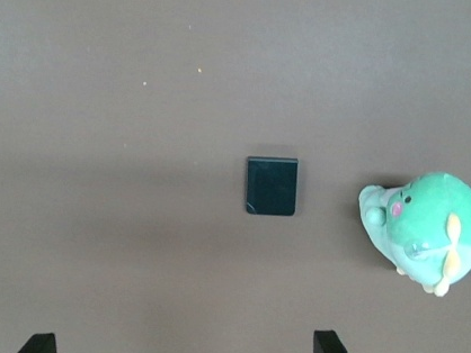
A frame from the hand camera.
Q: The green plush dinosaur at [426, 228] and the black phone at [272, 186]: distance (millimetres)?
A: 228 mm
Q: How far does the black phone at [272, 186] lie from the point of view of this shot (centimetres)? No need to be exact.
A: 63 cm
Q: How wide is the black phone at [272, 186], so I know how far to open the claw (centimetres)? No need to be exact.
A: 7 cm
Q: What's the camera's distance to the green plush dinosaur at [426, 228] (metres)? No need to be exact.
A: 0.45 m
